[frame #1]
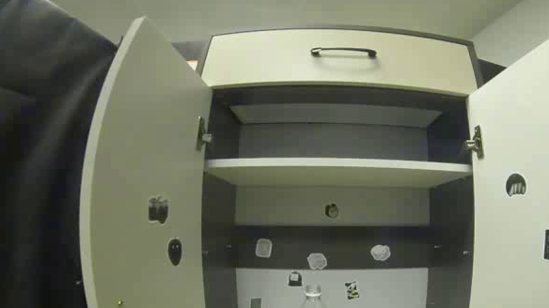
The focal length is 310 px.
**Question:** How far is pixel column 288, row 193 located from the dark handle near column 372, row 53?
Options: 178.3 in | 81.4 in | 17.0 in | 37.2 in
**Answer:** 17.0 in

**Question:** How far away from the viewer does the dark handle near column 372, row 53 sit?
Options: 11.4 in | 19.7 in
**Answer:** 19.7 in

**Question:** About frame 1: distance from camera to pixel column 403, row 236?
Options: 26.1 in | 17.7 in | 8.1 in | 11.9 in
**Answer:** 26.1 in

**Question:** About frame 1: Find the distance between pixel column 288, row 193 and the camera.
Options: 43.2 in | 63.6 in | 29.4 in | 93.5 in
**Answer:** 29.4 in

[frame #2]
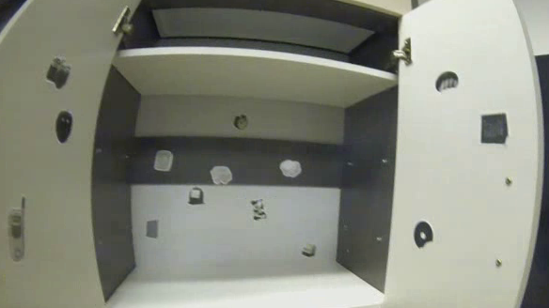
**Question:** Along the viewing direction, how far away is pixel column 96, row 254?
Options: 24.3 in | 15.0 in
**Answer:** 15.0 in

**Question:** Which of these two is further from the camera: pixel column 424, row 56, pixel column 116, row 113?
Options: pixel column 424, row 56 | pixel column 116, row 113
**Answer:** pixel column 116, row 113

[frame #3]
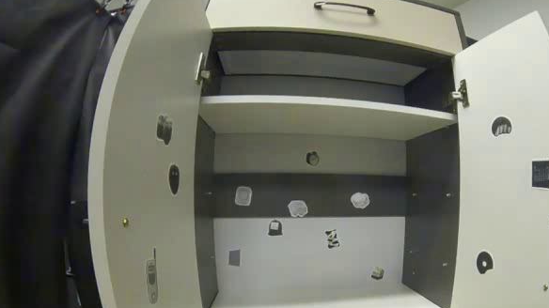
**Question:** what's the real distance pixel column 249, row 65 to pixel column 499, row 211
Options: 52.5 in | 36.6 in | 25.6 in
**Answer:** 25.6 in

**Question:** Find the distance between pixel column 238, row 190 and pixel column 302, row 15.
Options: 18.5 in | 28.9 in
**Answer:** 18.5 in

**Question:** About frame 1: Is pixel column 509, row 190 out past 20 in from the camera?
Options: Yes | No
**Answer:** No

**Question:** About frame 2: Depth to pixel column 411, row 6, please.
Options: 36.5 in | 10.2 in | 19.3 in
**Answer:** 19.3 in

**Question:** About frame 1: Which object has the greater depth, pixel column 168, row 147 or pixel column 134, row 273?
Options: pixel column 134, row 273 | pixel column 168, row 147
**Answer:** pixel column 168, row 147

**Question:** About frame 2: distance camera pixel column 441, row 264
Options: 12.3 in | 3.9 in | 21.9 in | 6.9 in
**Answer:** 12.3 in

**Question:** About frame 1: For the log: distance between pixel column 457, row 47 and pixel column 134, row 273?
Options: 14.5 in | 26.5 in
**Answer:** 26.5 in

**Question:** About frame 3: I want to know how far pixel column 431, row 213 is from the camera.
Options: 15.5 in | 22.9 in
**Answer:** 22.9 in

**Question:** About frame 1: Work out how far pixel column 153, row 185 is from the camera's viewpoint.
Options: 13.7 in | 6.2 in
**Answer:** 13.7 in

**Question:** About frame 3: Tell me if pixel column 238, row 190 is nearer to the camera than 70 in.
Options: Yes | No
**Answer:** Yes

